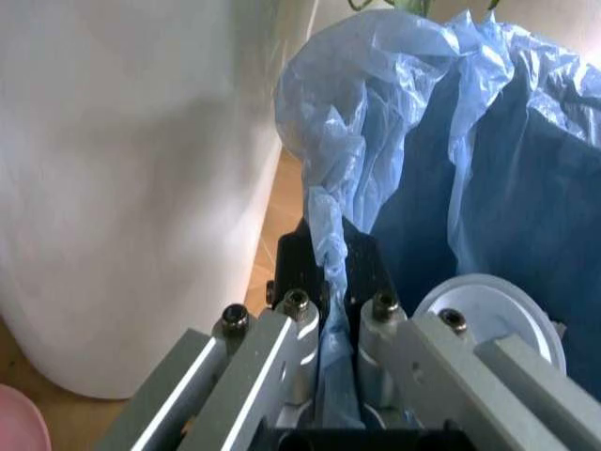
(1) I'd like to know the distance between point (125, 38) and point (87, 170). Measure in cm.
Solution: They're about 8.3 cm apart.
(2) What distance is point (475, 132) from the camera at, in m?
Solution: The camera is 0.182 m from point (475, 132).
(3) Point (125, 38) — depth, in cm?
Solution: It's 18.0 cm away.
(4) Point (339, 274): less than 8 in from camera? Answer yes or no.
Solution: yes
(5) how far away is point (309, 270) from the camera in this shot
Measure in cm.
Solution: Somewhere near 11.0 cm.
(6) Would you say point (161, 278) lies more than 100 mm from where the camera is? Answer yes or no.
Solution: yes
